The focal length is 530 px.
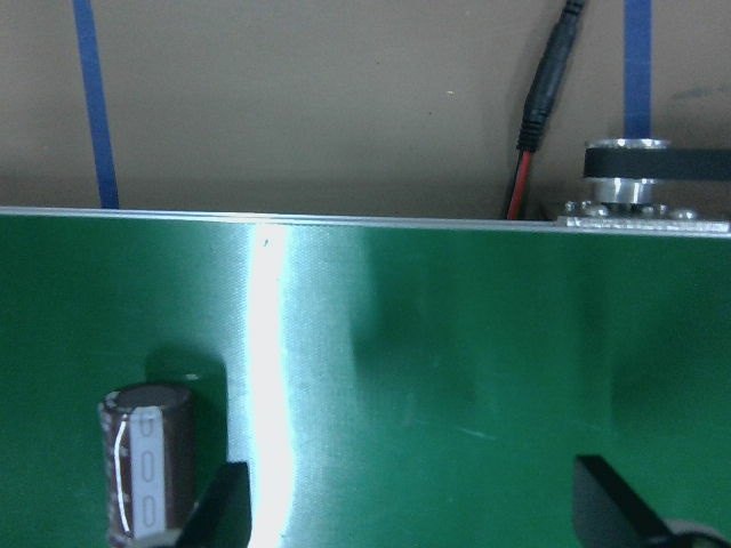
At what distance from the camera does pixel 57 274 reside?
0.193 m

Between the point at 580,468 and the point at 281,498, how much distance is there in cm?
10.6

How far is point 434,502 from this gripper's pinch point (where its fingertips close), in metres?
0.029

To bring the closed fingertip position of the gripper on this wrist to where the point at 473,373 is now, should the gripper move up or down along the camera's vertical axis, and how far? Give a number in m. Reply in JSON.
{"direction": "up", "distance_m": 0.027}

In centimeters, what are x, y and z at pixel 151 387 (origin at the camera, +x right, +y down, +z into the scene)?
(-7.8, 4.1, 18.5)

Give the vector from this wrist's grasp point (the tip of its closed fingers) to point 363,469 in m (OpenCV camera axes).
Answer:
(-0.014, 0.009, 0.023)

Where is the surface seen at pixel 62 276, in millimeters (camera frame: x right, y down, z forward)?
(-113, 2, 193)

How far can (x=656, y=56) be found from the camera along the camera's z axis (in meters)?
0.204

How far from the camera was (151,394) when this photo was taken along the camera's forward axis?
0.591ft

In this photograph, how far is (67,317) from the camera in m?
0.195

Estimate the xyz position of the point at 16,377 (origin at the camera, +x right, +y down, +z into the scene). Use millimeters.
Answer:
(-138, 41, 204)

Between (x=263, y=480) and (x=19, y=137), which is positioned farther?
(x=19, y=137)

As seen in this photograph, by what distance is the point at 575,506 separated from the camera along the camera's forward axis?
0.144 metres

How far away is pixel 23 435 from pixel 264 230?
13.3 centimetres

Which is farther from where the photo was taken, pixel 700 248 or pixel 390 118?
pixel 390 118

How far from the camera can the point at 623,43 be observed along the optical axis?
0.206 metres

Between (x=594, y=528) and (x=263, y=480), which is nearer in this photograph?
(x=594, y=528)

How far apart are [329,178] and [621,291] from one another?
0.132m

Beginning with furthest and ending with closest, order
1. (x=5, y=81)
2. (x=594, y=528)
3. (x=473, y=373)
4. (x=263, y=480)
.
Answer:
(x=5, y=81), (x=263, y=480), (x=473, y=373), (x=594, y=528)

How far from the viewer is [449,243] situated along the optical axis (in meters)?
0.164

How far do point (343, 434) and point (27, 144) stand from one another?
0.716 feet

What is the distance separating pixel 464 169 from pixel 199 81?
127 millimetres

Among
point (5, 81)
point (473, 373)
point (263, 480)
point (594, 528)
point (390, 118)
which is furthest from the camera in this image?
point (5, 81)

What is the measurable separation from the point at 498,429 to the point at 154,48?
22.1cm

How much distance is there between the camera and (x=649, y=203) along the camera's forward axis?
7.07 inches

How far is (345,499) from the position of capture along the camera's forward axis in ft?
0.609

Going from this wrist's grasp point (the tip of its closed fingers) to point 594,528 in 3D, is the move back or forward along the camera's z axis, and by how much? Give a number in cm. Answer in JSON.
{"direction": "back", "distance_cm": 2.8}
